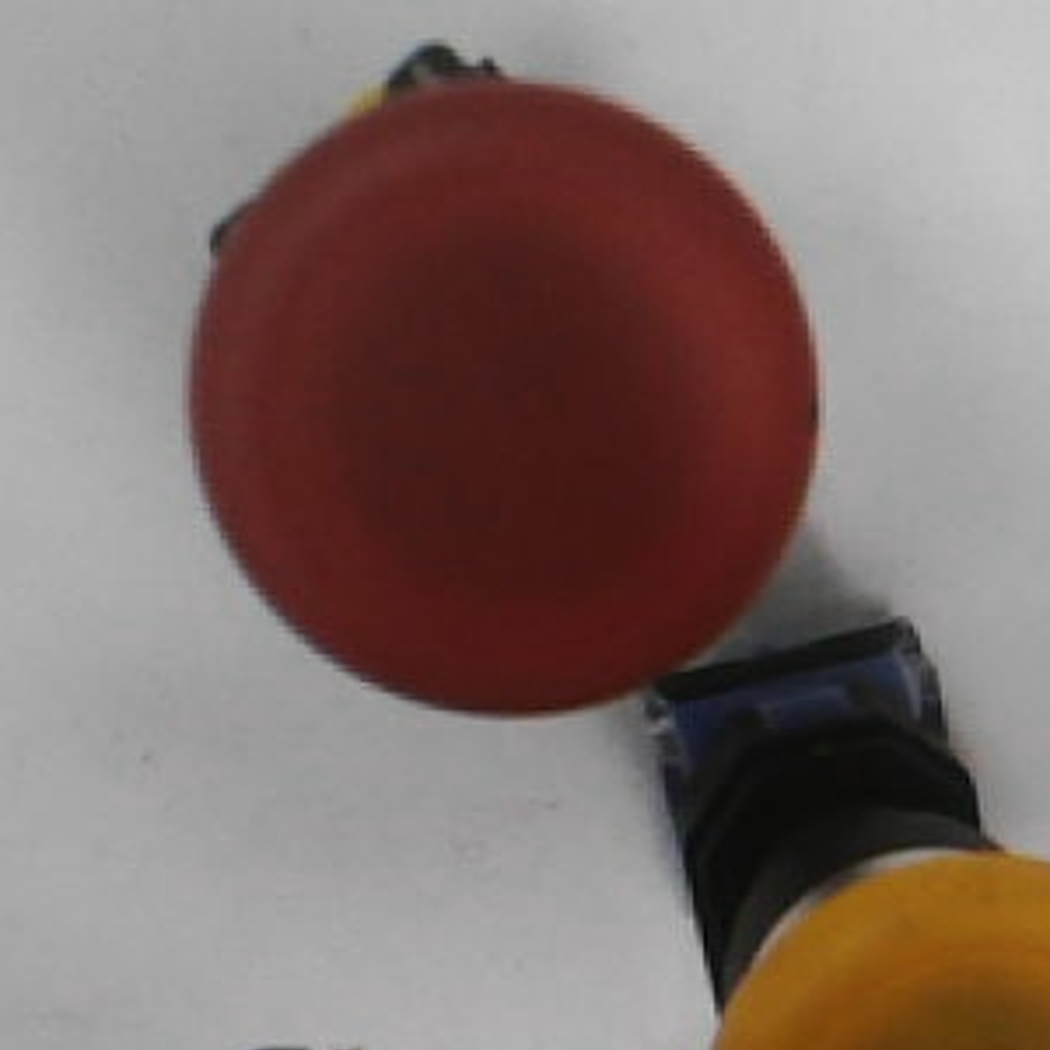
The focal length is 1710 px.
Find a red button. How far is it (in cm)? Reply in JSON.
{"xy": [505, 386], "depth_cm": 10.3}
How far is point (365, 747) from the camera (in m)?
0.187
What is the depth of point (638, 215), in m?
0.102
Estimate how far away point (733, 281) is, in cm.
10.4
